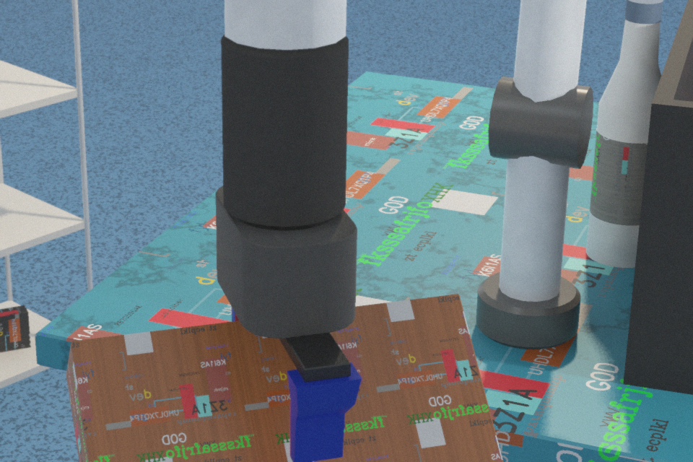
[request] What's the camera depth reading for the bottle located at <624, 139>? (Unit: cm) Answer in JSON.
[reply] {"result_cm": 128.9}
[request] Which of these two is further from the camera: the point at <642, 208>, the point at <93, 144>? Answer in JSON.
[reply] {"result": "point at <93, 144>"}
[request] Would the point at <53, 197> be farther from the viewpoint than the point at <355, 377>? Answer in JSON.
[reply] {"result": true}
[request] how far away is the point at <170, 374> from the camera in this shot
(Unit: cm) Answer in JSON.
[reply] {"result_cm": 64.3}
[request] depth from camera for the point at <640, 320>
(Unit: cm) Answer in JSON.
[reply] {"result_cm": 111.9}
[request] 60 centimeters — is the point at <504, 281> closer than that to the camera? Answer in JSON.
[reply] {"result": false}
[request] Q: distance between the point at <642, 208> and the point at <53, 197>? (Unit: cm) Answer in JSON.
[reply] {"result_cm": 250.3}
